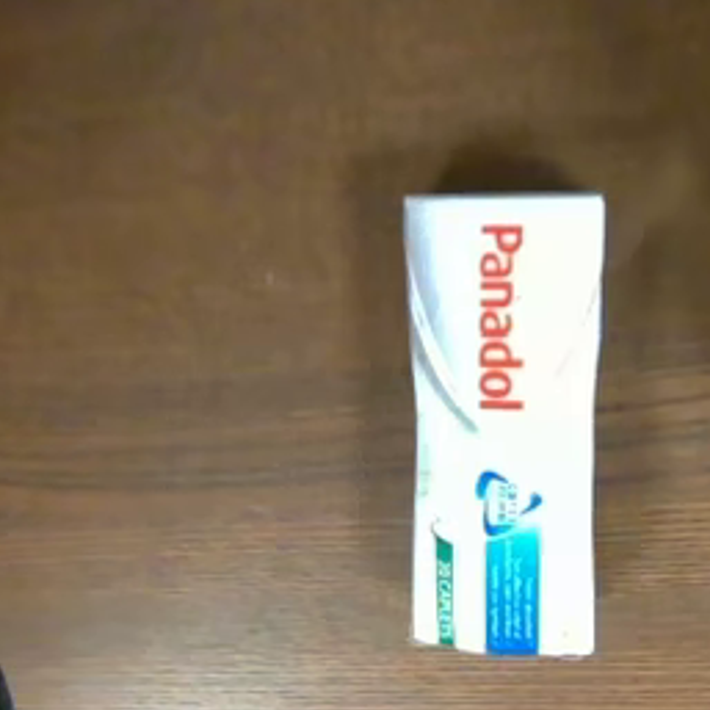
Is it left or right that the white cardboard Panadol box at (504, 252) needs to move in order to be horizontally centred in the image?
left
Considering the gripper fingers open to 110 mm, is the white cardboard Panadol box at (504, 252) narrow enough to fit between them?
yes
